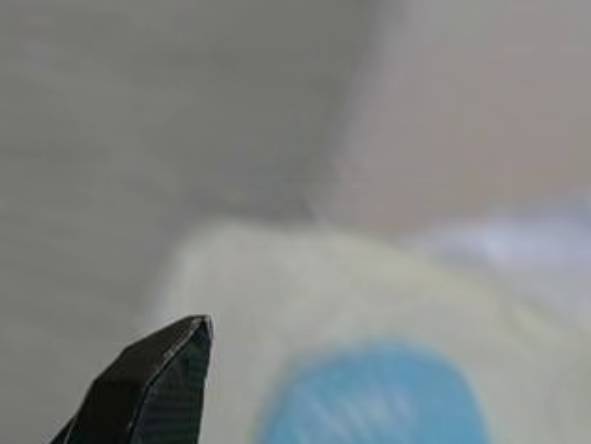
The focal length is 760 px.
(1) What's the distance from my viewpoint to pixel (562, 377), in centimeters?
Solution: 19.1 centimeters
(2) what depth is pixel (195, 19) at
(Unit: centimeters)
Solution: 88.6 centimeters
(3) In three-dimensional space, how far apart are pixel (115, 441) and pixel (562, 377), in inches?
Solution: 5.6 inches
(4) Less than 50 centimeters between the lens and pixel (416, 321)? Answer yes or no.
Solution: yes
